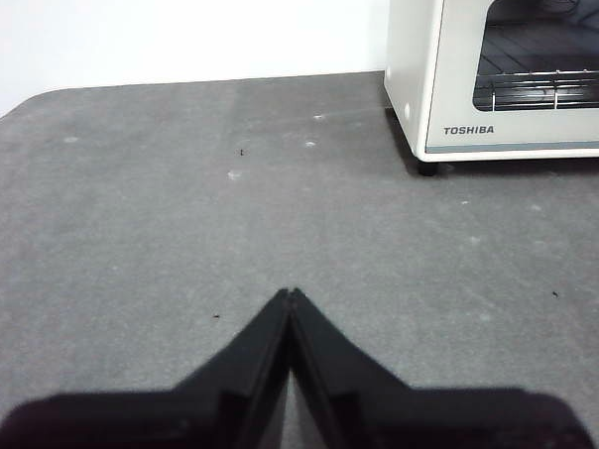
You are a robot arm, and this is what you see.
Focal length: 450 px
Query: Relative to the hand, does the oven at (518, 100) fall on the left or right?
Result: Right
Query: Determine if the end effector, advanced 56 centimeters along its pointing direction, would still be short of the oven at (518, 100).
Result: No
